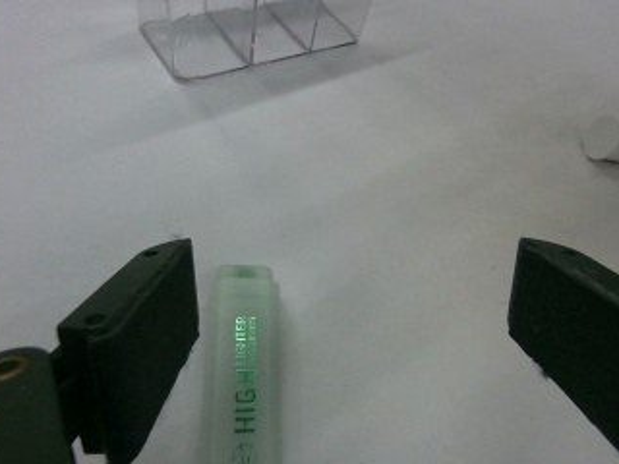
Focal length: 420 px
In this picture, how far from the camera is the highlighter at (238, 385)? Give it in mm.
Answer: Depth: 132 millimeters.
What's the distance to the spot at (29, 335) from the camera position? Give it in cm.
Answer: 14.3 centimeters.
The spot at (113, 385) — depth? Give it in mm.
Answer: Somewhere near 59 millimeters.
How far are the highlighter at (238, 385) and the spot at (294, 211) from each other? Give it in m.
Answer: 0.084 meters
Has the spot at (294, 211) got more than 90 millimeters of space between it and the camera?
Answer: Yes.
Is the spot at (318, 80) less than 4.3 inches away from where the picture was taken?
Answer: No.
